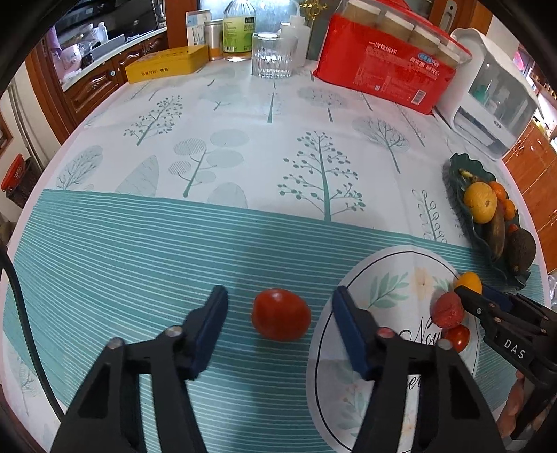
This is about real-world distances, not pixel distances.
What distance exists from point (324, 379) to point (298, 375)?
0.02 m

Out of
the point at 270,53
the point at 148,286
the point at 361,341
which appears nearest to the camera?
the point at 361,341

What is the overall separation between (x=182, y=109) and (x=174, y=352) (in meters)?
0.31

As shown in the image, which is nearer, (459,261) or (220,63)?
(459,261)

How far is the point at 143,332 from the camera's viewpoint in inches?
4.85

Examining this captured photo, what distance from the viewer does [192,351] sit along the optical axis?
6.6 centimetres

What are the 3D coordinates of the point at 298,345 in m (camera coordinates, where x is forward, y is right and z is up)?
(0.133, 0.014, -0.075)

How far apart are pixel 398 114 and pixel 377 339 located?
40.4 centimetres

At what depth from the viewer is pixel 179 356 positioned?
0.06 meters

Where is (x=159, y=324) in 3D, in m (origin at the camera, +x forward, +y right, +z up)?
(0.128, -0.084, -0.064)

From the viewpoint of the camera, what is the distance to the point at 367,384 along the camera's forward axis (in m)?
0.12

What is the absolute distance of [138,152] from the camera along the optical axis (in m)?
0.20

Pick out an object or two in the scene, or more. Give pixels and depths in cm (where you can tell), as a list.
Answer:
- red tomato [280, 314]: 11.7 cm
- white appliance [494, 94]
- round floral mat [411, 279]: 16.2 cm
- yellow box [167, 64]
- glass [272, 56]

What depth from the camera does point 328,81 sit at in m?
0.32

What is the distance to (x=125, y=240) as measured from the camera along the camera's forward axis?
0.15m

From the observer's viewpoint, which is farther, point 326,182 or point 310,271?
point 326,182

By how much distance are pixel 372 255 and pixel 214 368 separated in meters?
0.15

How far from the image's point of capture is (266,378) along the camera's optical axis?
0.12m
